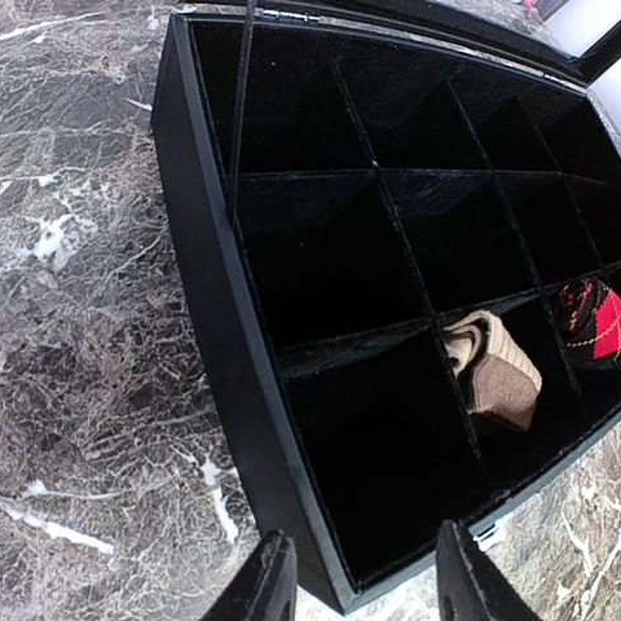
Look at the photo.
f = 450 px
Looking at this wrist-camera photo, should the end effector go up or down to be pointed right at the black rectangular compartment case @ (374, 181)? -> up
What is the depth gap between the gripper fingertips and the black rectangular compartment case, along the approach direction only in cm? Leave out the unit. -> 14.3
